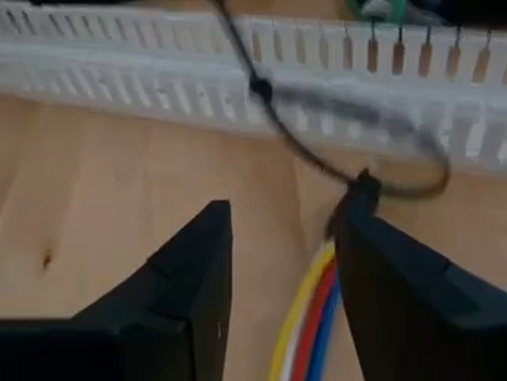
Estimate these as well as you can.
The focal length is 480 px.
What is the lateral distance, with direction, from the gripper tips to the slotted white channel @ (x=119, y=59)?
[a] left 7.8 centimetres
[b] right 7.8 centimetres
[a] left 7.8 centimetres
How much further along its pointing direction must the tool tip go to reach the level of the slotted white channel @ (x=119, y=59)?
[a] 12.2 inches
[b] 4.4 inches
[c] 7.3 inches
[c] 7.3 inches
